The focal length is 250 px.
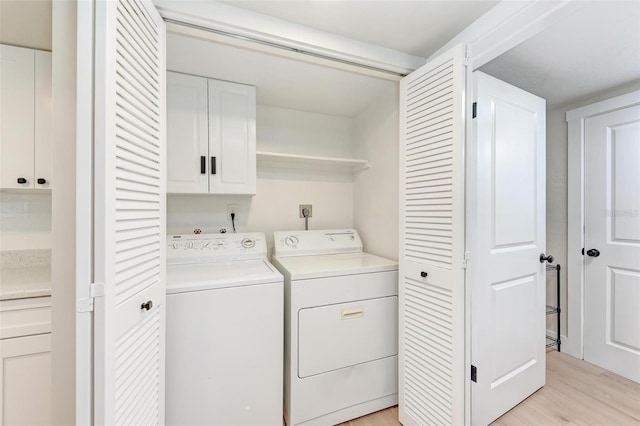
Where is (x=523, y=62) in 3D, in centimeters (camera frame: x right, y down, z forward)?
(135, -100, 168)

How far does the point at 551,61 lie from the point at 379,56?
1.15m

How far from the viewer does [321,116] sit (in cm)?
245

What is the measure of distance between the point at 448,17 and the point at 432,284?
142 centimetres

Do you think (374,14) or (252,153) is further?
(252,153)

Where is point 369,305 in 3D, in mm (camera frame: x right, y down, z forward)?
(319, 596, 1633)

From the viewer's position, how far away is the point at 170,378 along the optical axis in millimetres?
1265

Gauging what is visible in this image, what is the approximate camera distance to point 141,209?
980mm

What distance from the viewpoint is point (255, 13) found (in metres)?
1.30

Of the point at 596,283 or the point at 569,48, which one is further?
the point at 596,283

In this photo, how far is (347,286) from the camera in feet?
5.15

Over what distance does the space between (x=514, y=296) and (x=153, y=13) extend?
2425 mm

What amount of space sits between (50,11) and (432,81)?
1981 millimetres

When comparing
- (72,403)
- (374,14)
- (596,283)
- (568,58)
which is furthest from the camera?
(596,283)

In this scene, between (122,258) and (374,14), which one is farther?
(374,14)

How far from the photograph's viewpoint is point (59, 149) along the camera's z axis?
79cm

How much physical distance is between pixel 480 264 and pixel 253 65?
6.03 ft

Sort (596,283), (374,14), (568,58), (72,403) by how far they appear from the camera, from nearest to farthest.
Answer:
(72,403), (374,14), (568,58), (596,283)

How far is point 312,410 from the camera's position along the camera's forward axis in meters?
1.50

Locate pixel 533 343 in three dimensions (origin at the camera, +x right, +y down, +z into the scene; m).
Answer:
(1.46, 0.89, 1.73)

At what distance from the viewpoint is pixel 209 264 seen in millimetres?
1755

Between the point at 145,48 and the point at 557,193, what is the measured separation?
10.5 ft

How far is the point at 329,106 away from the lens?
228cm
